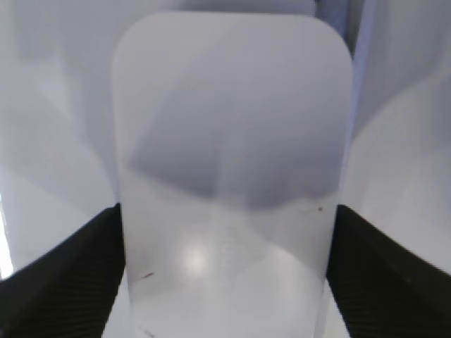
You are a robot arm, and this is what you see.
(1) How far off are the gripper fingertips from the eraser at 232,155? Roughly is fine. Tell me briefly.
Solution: From the end effector fingertips to the eraser at 232,155 it is 4 cm.
